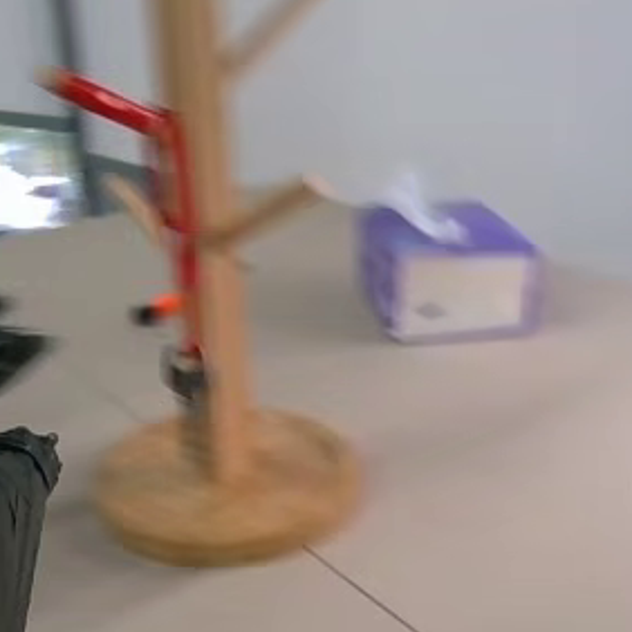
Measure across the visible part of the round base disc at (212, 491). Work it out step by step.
Physical span ≈ 12.4 cm
Endpoints: (97, 500), (359, 480)
Span in the image = √((359 - 97)² + (500 - 480)²) = 263 px
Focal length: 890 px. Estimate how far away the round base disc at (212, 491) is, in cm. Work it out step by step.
Depth = focal length × physical span / span in the image = 890 × 12.4 / 263 = 42.0 cm
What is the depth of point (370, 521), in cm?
40.9
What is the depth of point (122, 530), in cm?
39.9
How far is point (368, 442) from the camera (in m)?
0.470
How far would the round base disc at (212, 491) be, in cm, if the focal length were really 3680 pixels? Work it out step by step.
Depth = focal length × physical span / span in the image = 3680 × 12.4 / 263 = 173.5 cm
